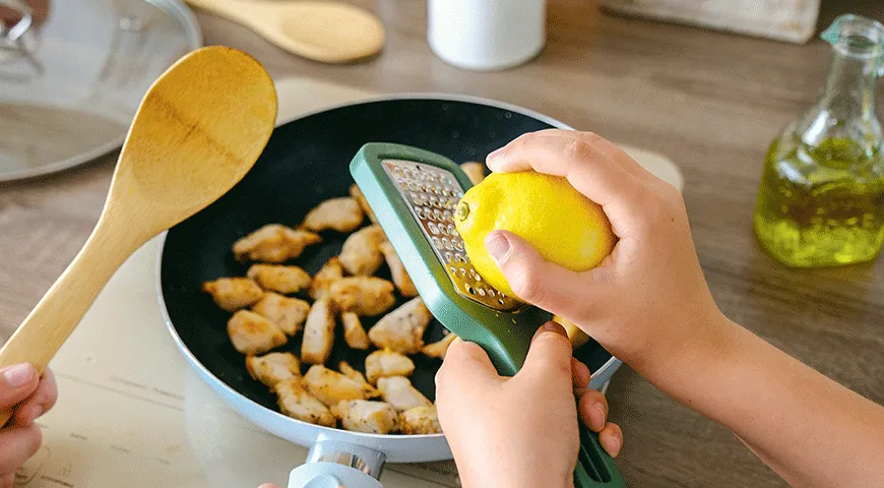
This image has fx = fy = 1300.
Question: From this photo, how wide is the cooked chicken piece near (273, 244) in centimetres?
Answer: 2.4 cm

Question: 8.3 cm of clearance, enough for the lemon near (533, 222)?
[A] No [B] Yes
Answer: B

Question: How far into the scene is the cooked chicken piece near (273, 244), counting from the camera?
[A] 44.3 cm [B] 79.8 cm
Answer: B

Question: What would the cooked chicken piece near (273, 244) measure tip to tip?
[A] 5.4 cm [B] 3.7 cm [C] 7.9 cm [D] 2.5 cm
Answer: A

